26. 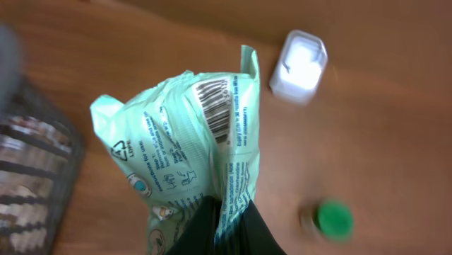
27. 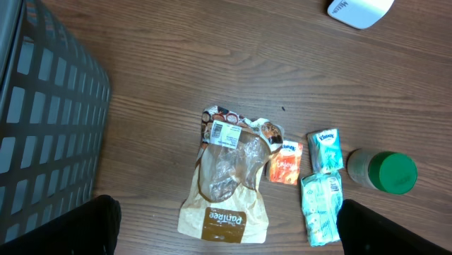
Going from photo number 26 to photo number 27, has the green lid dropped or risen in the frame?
risen
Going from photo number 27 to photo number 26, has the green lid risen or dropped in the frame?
dropped
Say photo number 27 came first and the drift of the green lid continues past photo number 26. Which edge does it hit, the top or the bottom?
the bottom
